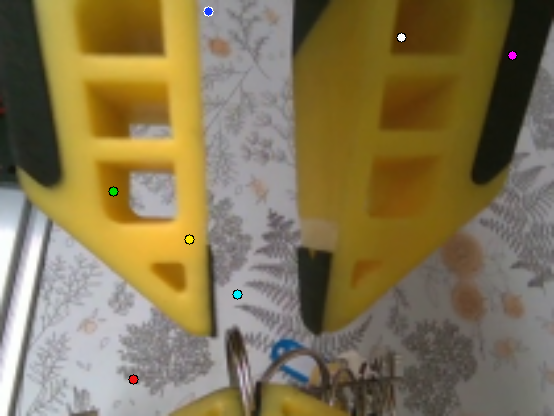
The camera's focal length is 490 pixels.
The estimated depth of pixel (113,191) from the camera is 2.8 in.
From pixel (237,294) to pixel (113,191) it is 11.1 in.
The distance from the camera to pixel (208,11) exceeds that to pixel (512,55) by 15.2 in.
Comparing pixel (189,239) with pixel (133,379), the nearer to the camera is pixel (189,239).
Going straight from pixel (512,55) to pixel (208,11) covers 16.9 in.
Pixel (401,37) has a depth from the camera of 3.1 in.
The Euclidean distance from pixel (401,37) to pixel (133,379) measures 11.3 in.
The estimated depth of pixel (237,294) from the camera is 13.6 in.
